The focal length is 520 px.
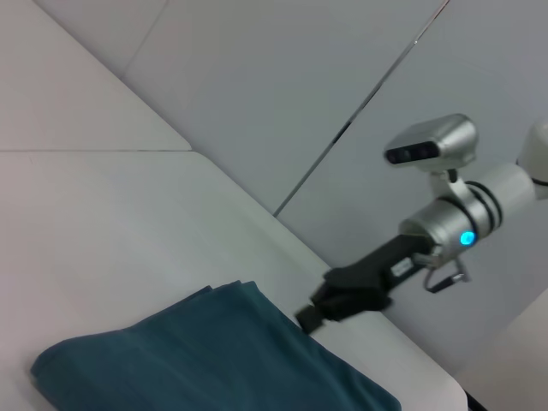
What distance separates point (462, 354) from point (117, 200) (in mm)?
568

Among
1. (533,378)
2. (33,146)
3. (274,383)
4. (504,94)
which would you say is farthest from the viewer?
(533,378)

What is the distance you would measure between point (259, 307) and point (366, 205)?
35.5 cm

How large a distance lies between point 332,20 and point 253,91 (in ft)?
0.55

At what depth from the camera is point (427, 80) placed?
0.77 m

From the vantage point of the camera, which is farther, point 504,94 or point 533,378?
point 533,378

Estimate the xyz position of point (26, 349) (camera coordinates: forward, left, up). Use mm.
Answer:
(340, 156, -91)

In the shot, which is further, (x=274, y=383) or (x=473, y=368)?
(x=473, y=368)

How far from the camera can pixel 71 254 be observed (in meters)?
0.45

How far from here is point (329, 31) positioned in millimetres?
808

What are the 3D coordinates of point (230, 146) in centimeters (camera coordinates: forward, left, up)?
(89.1, 6.5, 10.6)

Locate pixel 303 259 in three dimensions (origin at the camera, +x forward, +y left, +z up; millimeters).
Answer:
(799, -54, -78)

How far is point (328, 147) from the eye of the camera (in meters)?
0.83

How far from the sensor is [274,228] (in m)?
0.83

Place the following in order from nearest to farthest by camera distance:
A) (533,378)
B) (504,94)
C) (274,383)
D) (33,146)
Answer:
(274,383) < (33,146) < (504,94) < (533,378)

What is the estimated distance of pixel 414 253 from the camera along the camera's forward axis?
0.53 metres

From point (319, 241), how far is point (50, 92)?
458 mm

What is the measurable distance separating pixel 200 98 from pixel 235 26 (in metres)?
0.13

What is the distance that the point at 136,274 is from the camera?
19.07 inches

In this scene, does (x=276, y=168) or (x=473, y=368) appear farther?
(x=473, y=368)

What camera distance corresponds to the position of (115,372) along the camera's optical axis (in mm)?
340

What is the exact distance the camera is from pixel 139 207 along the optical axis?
23.44 inches

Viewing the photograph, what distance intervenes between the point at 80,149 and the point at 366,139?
42.1 centimetres
